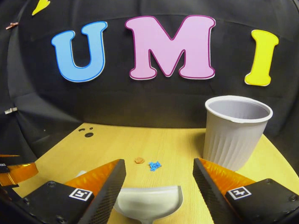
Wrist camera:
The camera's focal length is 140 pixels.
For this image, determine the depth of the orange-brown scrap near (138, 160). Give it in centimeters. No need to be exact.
51 cm, roughly.
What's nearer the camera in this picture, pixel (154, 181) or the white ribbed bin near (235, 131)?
Looks like the white ribbed bin near (235, 131).
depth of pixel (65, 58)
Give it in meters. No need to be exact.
That's 0.55 m.
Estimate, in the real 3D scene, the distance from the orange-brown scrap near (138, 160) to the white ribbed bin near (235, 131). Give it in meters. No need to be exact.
I get 0.37 m.
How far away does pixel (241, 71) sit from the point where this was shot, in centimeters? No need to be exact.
Around 47 cm.
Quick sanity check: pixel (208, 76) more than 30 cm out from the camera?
Yes
